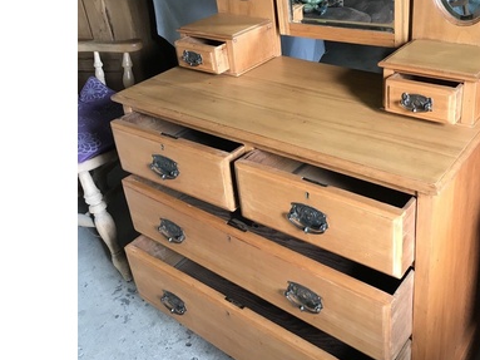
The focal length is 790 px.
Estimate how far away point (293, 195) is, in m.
1.738
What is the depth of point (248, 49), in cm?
209.3
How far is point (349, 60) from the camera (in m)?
2.148
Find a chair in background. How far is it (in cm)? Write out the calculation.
Position in the image: (100, 142)
Endpoints: (100, 42), (125, 280)
Apparent span = sqrt((125 - 100)^2 + (280 - 42)^2) = 239 px
Physical span: about 76.0 cm
Depth = focal length * physical span / apparent span = 790 * 76.0 / 239 = 251.2 cm
